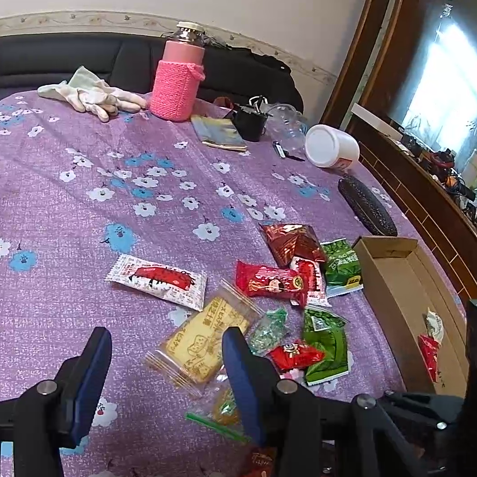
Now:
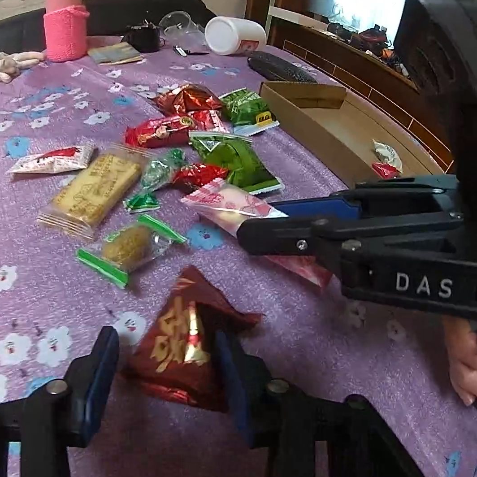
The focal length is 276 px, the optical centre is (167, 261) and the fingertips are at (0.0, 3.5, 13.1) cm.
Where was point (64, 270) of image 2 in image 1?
[167, 423]
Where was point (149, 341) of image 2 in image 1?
out of view
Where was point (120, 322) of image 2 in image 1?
out of view
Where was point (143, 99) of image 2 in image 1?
[252, 221]
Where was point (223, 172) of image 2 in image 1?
[319, 357]
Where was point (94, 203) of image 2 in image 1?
[207, 363]
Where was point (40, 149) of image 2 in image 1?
[146, 253]
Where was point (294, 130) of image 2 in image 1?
[372, 296]
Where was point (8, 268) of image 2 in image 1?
[106, 403]
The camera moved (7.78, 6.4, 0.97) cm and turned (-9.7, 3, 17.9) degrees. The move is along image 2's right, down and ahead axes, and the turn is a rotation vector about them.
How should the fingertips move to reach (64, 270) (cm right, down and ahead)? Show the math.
Same point in image 1: (167, 423)
Lens distortion: too large to triangulate
Depth: about 15.3 cm
Right of the camera: about -6.0 cm
Down from the camera: about 0.5 cm
Offset = (right, down, depth) - fingertips = (-6.0, 0.5, 15.3) - (0.0, 3.5, 13.1) = (-6.0, -3.0, 2.2) cm
Would the fingertips close on that exact spot? no
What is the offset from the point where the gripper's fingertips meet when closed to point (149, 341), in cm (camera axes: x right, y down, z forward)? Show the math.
Same point in image 1: out of view, so can't triangulate
Depth: about 12.0 cm
Right of the camera = (x - centre x) * depth / focal length = (149 - 167) * 12.0 / 276 = -0.8 cm
Down from the camera = (y - centre y) * depth / focal length = (341 - 261) * 12.0 / 276 = 3.5 cm
Offset = (right, down, depth) - fingertips = (-0.8, 3.5, 12.0) - (0.0, 3.5, 13.1) = (-0.8, 0.0, -1.1) cm
Would the fingertips close on that exact spot? yes
